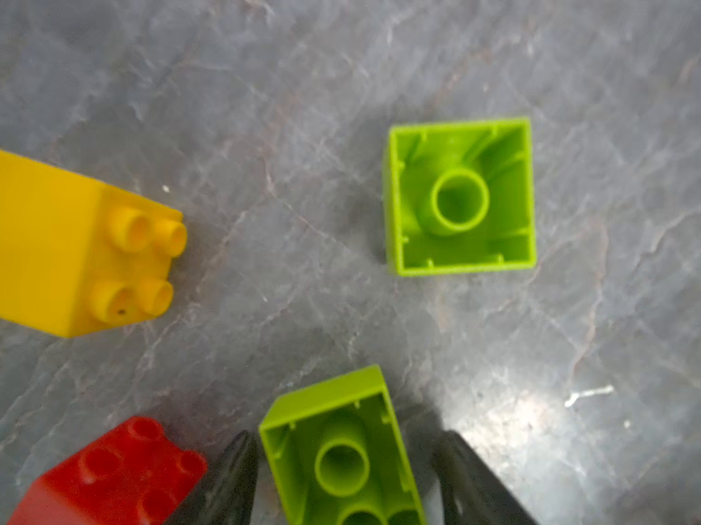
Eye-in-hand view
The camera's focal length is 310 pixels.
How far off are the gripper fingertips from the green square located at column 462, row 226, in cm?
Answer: About 7.2 centimetres from the green square located at column 462, row 226.
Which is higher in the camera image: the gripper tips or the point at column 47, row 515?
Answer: In the camera image, the gripper tips appear higher than the point at column 47, row 515.
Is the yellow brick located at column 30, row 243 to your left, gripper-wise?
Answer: yes
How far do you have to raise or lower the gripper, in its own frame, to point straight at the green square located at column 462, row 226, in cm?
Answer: In the gripper's own frame, the vertical correction needed to align with the green square located at column 462, row 226 is 6.6 centimetres up.
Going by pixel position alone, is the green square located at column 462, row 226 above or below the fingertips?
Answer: The green square located at column 462, row 226 appears above the fingertips in the camera image.
